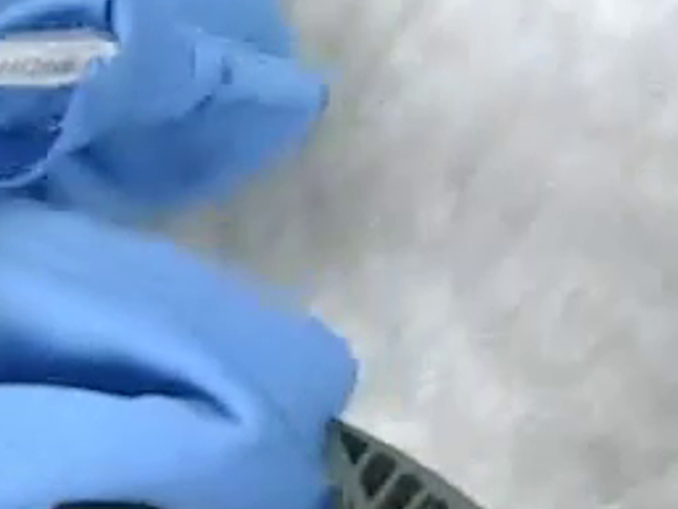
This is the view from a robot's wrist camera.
- the spot at 399,265 depth from viewpoint: 28.1 cm
- the spot at 539,241 distance to camera: 28.7 cm
- the spot at 592,90 camera range: 29.2 cm
- the spot at 389,389 distance from viewpoint: 27.8 cm
- the spot at 489,212 observed depth: 28.6 cm
